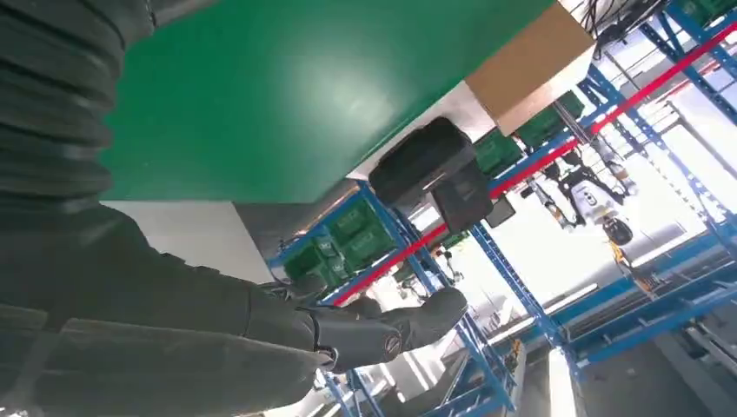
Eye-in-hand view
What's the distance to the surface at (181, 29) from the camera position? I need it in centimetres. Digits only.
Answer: 31.1
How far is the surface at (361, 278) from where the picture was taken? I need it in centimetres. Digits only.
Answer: 280.4
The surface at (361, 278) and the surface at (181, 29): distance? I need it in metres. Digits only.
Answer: 2.579
